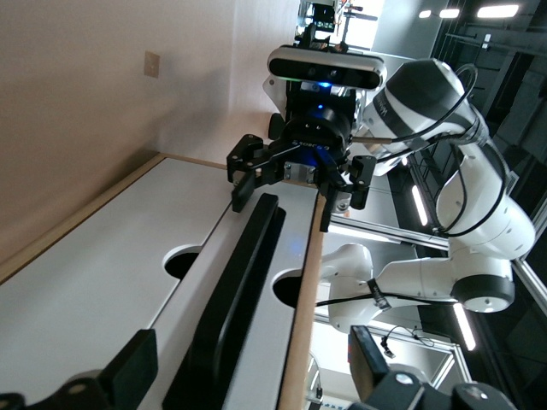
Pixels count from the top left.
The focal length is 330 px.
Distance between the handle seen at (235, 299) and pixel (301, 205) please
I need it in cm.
16.4
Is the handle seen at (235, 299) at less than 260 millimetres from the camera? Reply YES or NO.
YES.
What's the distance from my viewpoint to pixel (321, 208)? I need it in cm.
33.0
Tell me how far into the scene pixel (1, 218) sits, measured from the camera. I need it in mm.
208
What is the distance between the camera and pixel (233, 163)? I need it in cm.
32.2
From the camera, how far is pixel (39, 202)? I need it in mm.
235
